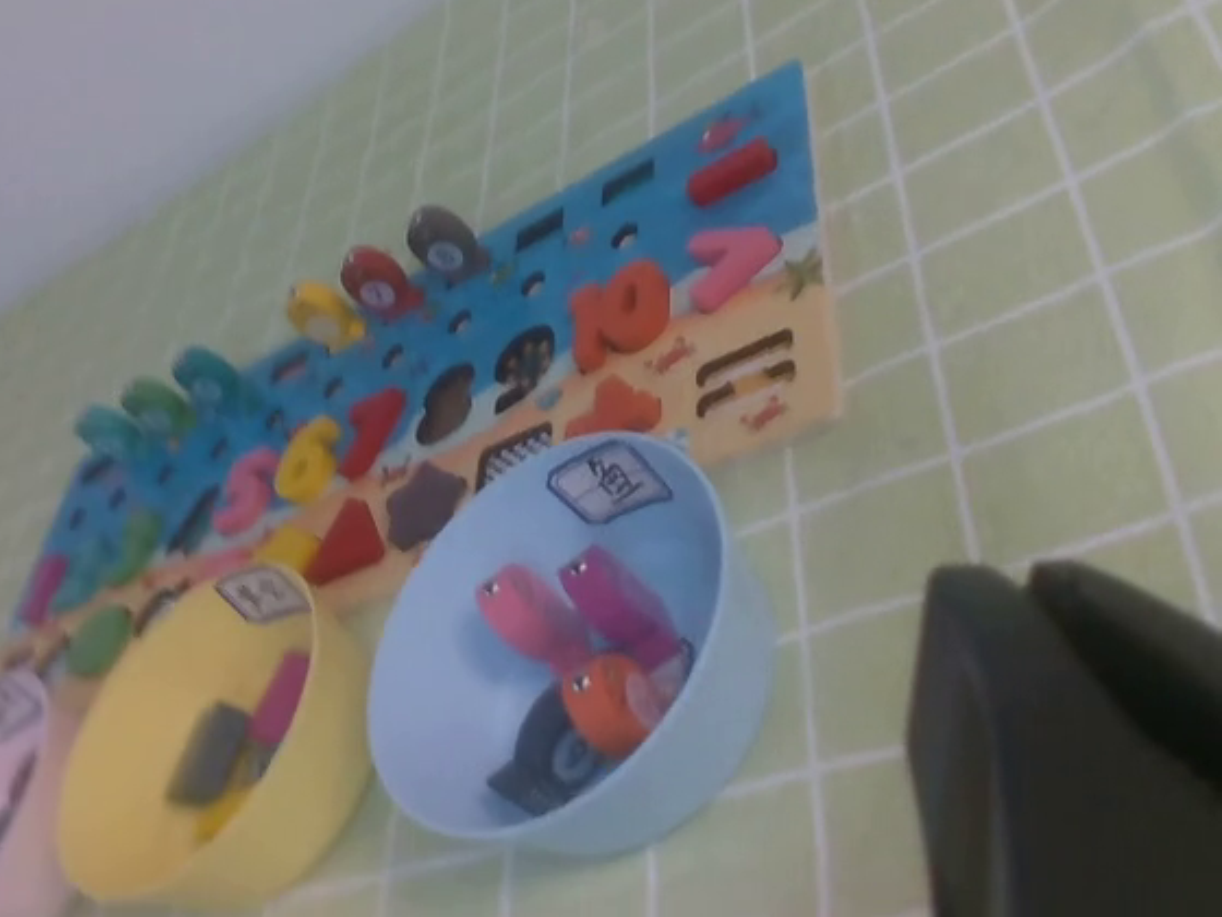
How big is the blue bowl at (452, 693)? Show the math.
Physical span ≈ 11.4 cm
Opposite edges: (547, 851), (604, 435)
Span in the image = √((604 - 547)² + (851 - 435)²) = 420 px
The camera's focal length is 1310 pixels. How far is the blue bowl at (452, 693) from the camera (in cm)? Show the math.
Distance = focal length × physical span / span in the image = 1310 × 11.4 / 420 = 35.6 cm
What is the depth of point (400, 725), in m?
0.374
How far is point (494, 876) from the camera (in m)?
0.362
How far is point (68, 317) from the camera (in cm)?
90.1
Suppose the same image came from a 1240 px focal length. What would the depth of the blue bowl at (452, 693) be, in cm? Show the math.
Distance = focal length × physical span / span in the image = 1240 × 11.4 / 420 = 33.7 cm
